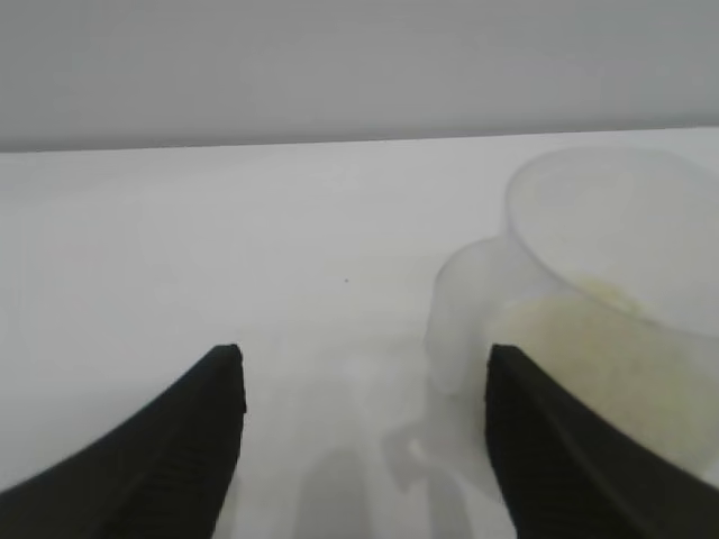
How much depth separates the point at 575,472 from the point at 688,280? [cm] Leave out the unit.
11.4
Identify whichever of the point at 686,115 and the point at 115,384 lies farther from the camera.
point at 686,115
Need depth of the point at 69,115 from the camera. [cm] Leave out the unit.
29.6
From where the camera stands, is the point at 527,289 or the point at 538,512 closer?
point at 538,512
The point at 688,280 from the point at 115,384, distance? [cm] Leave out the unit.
18.9
